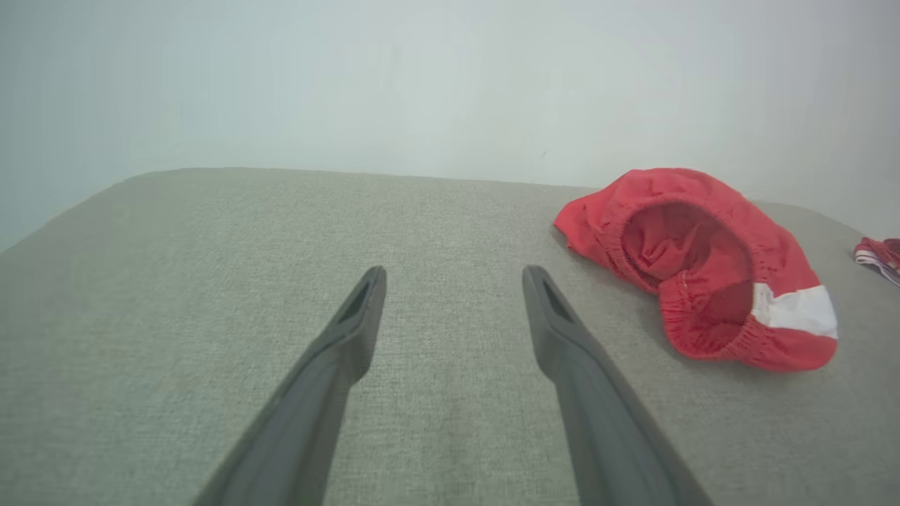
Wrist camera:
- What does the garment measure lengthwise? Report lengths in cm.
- 17.9 centimeters end to end.
